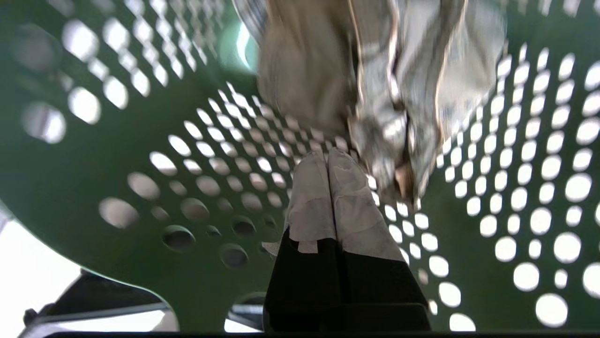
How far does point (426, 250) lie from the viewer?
30.8 centimetres

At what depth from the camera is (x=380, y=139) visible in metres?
0.34

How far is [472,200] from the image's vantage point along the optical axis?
326 mm

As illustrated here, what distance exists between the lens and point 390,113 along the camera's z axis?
0.34 metres

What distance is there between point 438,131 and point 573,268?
0.15 meters

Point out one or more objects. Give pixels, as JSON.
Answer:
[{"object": "laundry basket", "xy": [140, 155]}]

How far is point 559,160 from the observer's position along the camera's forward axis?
255mm

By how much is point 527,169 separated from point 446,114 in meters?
0.10

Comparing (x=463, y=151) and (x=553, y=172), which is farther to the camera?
(x=463, y=151)

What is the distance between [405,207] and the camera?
0.35 metres

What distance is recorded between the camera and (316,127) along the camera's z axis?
40.5 centimetres

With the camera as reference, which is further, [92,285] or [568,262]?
[92,285]

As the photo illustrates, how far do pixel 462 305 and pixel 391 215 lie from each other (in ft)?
0.35

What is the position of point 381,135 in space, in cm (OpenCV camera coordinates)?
(9.1, -3.9, 34.3)

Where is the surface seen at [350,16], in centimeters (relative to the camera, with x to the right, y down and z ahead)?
(5.1, -15.9, 31.2)

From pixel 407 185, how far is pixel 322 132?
0.13 meters

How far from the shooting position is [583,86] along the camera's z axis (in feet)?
0.83
